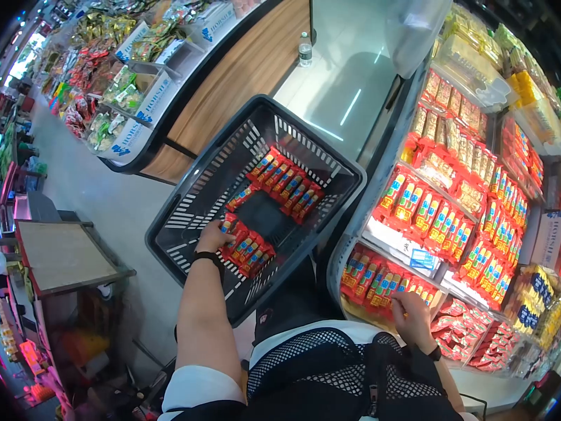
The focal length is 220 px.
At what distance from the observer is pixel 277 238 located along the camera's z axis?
0.676m

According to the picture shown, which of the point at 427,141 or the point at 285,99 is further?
the point at 285,99

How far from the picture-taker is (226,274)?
0.603 metres

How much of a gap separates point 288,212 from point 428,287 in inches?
18.18

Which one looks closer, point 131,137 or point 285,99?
point 131,137

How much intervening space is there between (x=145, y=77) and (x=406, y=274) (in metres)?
1.023

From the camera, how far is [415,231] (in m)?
0.426

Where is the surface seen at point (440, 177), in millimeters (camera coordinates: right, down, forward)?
(369, -78, 395)

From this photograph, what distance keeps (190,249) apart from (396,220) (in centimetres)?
53.8

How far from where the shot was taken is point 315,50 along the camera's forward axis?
4.218ft

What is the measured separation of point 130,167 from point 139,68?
1.393ft

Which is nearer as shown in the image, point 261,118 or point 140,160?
point 261,118

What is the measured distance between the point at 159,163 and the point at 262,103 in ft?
1.806

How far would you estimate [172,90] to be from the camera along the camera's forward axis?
651 millimetres

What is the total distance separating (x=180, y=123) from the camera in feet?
2.418

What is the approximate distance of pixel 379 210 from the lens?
432 mm

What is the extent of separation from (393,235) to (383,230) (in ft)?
0.112

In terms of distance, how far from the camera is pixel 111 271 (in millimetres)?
1142

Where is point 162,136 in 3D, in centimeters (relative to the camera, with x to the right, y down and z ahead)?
(-43.8, -27.4, 68.6)

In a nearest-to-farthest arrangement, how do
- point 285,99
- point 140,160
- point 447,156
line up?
point 447,156, point 140,160, point 285,99

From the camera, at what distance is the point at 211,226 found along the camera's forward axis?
1.894 feet

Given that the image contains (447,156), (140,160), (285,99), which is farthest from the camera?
(285,99)

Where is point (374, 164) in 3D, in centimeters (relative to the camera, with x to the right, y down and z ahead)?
(26.0, -12.9, 55.5)
